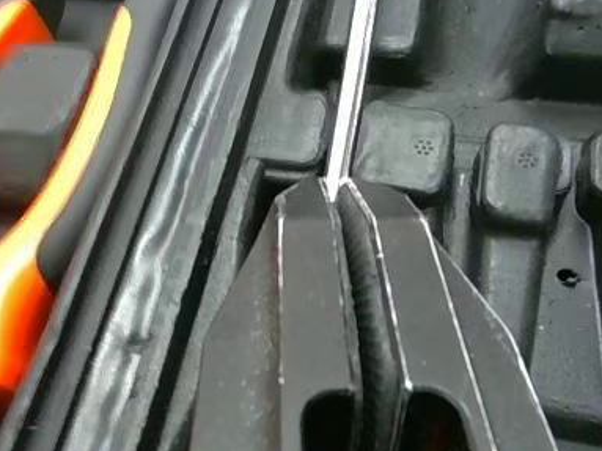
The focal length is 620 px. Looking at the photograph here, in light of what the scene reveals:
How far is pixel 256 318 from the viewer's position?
0.064m

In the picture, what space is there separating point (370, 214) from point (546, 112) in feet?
0.200

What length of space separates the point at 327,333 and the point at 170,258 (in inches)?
1.66

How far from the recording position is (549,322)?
97 mm

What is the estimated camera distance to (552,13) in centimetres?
12.0

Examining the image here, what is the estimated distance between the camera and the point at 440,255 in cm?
7.3

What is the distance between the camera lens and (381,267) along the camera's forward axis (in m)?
0.069

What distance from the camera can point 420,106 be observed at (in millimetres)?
123

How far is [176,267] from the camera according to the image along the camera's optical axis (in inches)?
3.73

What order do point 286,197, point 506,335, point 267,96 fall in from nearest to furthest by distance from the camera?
point 506,335 → point 286,197 → point 267,96

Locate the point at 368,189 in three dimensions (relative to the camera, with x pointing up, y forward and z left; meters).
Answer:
(0.005, 0.090, -0.010)

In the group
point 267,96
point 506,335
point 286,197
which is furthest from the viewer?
point 267,96

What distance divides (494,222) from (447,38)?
4.8cm

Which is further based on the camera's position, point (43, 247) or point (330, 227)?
point (43, 247)

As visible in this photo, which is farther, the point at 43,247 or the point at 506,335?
the point at 43,247

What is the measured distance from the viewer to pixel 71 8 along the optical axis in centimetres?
14.7

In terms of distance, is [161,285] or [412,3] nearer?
[161,285]

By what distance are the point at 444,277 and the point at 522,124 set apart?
0.175 feet

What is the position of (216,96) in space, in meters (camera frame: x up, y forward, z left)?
(0.023, 0.111, 0.015)

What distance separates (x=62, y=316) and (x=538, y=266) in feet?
0.246

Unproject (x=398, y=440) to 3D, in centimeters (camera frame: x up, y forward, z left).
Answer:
(-2.1, 6.1, -1.0)

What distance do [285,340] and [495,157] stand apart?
0.063 meters

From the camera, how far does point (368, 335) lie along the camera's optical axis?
6.5cm
